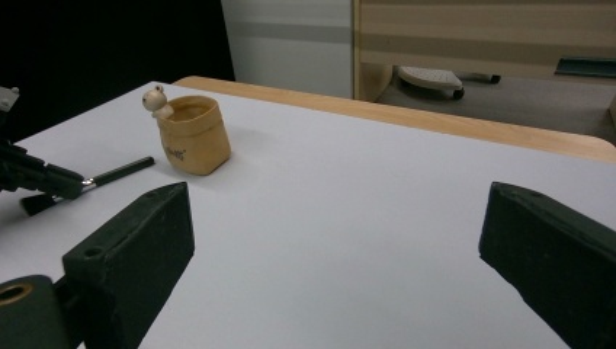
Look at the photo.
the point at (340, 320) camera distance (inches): 9.2
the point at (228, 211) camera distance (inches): 13.3
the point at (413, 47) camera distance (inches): 54.8
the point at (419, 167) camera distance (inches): 14.5
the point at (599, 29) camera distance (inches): 41.6
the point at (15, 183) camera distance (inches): 12.5
